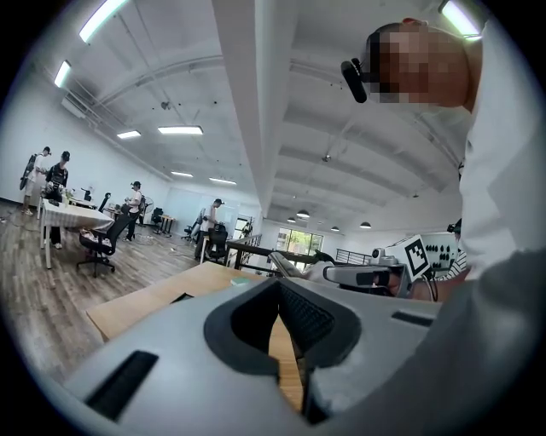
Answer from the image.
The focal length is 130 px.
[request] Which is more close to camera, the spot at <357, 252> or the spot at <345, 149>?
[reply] spot at <345, 149>
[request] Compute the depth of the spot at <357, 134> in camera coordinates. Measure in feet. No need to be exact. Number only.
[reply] 8
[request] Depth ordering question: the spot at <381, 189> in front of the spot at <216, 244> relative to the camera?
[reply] no
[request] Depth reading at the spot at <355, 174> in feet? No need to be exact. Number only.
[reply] 12
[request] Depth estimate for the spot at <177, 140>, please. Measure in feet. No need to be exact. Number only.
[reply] 11
